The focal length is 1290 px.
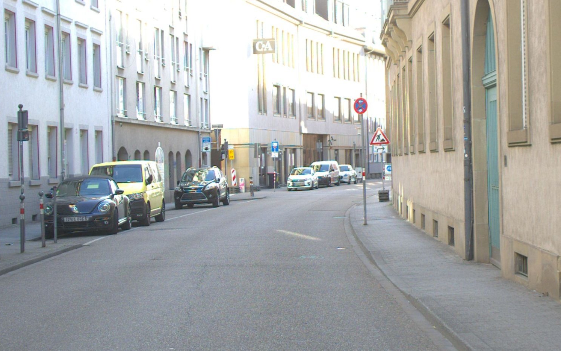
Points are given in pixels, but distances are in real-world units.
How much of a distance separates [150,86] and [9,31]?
65.5 feet

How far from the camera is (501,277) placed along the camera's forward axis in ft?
57.2

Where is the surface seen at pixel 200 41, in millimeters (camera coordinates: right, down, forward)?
(-4046, -6671, 64774)

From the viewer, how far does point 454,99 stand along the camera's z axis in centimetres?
2274

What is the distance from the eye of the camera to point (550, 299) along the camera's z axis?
13.6 metres

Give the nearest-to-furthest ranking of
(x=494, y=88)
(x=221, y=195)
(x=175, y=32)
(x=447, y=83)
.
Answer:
(x=494, y=88)
(x=447, y=83)
(x=221, y=195)
(x=175, y=32)

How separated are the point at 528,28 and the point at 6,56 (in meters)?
19.7

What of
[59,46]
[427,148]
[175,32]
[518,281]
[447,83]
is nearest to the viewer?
[518,281]

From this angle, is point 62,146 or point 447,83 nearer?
point 447,83

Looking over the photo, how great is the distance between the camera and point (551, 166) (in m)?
14.1

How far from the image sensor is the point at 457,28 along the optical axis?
22.6 meters

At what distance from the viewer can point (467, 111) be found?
21019 mm

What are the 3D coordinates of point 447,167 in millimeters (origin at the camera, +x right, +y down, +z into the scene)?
(3172, -144, 24553)

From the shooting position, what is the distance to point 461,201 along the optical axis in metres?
22.0

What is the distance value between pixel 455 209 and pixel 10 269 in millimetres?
8176

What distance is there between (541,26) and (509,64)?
238cm

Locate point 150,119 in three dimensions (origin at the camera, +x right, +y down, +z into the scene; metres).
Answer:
(-5.36, -2.29, 52.98)

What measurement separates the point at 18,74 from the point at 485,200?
19.0 meters

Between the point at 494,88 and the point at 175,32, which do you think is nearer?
the point at 494,88

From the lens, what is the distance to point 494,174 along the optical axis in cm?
1960

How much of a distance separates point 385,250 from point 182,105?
1539 inches

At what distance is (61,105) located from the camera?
3999cm

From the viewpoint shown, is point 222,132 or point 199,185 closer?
point 199,185
